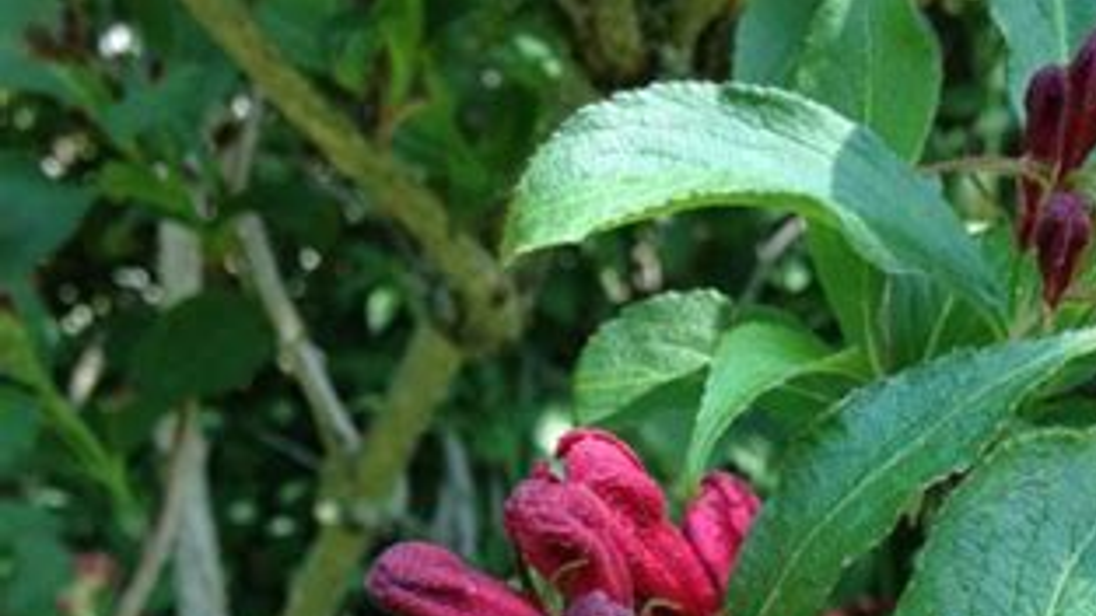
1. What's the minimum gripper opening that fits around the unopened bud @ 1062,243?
7 millimetres
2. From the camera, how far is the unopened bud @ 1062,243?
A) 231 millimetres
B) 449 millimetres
B
